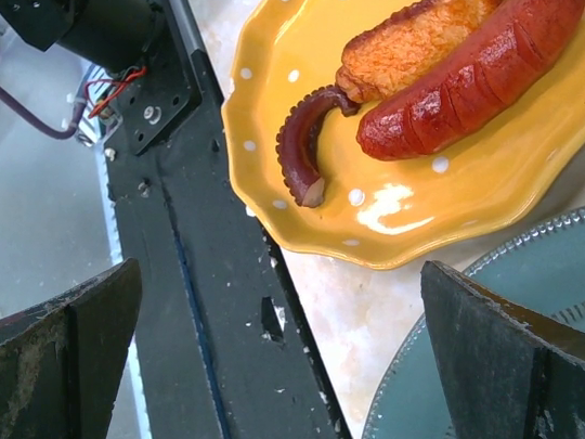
Question: Is the sausage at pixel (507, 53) neither right of the centre nor in the exact middle of the photo?
Answer: no

Question: Dragging the yellow dotted plate at pixel (402, 207) to the right in the image: away from the centre or toward the centre?
Answer: away from the centre

Question: To grab the sausage, should the operator jog the gripper to the left or right, as seen in the camera image?
Answer: right

